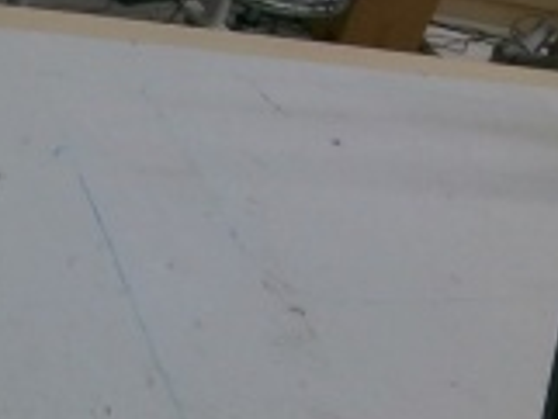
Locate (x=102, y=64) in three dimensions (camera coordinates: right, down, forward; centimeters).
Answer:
(-9.8, -8.2, 41.8)

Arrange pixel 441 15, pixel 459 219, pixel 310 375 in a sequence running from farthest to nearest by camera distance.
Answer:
pixel 441 15 → pixel 459 219 → pixel 310 375

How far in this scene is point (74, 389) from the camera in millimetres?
210

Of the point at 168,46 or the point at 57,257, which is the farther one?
the point at 168,46

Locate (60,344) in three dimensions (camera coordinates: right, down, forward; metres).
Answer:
(-0.067, 0.041, 0.223)

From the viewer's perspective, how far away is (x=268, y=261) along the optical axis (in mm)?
306

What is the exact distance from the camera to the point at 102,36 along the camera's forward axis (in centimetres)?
45.8

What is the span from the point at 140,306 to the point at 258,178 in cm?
12.8

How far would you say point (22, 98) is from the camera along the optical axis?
1.152ft

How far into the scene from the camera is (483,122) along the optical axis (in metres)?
0.54

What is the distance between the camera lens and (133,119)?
0.37m

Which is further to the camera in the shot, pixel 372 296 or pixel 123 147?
pixel 123 147

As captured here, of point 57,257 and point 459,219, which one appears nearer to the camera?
point 57,257

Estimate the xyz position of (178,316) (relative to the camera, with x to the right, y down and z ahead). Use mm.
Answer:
(-34, 36, 255)

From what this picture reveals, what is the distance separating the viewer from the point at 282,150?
400mm

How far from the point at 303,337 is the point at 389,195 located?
0.473 feet

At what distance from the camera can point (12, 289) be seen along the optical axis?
0.24 meters

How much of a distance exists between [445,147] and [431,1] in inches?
102.70

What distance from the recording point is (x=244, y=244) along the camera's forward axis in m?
0.31

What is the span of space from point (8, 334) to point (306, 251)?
14.1 cm

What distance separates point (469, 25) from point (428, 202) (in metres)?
3.29

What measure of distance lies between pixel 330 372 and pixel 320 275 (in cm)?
5.8

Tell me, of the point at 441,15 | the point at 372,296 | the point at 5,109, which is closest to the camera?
the point at 372,296
